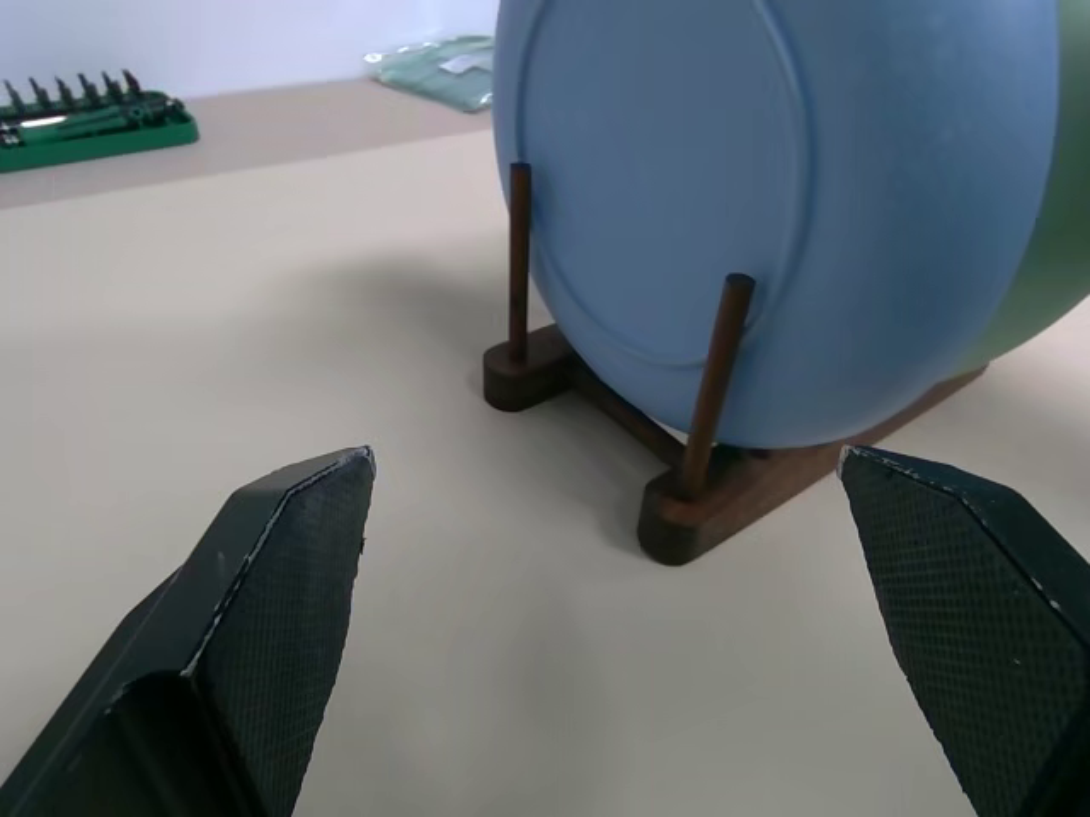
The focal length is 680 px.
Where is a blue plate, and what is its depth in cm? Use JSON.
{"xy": [845, 152], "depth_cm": 13.8}
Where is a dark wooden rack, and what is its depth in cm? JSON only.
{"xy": [717, 489], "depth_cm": 21.8}
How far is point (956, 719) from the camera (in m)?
0.074
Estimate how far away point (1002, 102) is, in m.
0.128
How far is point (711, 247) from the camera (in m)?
0.174
